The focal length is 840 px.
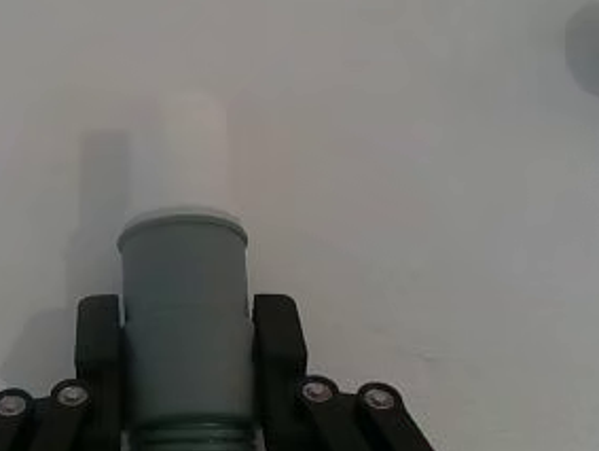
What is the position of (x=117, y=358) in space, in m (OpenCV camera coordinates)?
(-0.034, 0.025, 0.153)

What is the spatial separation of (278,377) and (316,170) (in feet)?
0.204

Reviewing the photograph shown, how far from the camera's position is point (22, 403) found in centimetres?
14.3

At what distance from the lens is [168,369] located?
0.152 metres

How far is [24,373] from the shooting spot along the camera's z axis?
163mm

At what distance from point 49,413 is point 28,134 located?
0.234 feet

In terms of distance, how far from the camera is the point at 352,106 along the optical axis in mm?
211

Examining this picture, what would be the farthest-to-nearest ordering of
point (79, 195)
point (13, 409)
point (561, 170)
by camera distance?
point (561, 170), point (79, 195), point (13, 409)

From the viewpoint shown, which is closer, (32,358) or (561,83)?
(32,358)

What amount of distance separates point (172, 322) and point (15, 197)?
5.1 centimetres

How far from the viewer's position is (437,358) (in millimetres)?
192

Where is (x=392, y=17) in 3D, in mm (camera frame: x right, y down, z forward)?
(24, -54, 225)

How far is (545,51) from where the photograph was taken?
0.772ft

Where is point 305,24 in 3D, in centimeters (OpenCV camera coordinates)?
(0.1, -5.1, 21.7)

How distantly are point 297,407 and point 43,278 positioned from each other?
62 mm

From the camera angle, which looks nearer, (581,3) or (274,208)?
(274,208)

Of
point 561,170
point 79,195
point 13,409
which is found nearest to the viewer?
point 13,409

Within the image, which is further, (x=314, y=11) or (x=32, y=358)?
(x=314, y=11)

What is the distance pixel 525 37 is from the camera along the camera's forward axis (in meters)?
0.235

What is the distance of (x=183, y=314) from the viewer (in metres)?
0.156

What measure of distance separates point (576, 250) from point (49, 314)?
12.7 centimetres

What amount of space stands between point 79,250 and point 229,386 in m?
0.049

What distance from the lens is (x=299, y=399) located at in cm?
15.0
